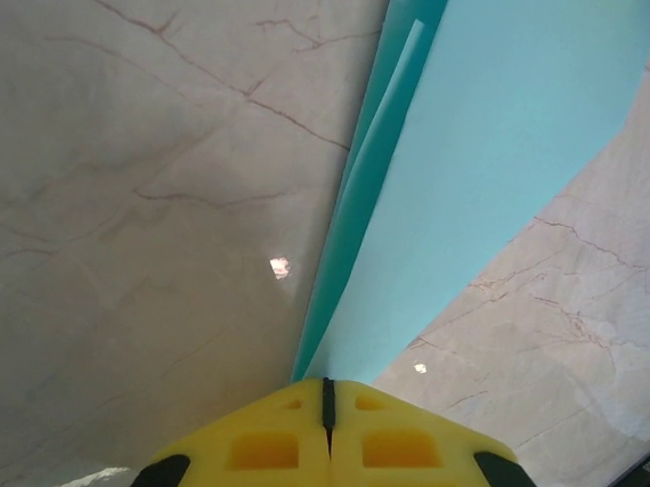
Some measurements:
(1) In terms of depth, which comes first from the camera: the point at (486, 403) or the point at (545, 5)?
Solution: the point at (545, 5)
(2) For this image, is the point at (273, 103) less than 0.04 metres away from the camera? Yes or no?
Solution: no
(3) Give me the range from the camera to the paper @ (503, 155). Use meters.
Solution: 0.105 metres
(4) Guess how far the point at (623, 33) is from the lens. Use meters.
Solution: 0.115 metres
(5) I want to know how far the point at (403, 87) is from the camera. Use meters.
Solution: 0.082 metres
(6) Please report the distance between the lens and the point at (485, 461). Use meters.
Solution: 0.062 metres
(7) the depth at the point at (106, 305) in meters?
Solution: 0.067 metres
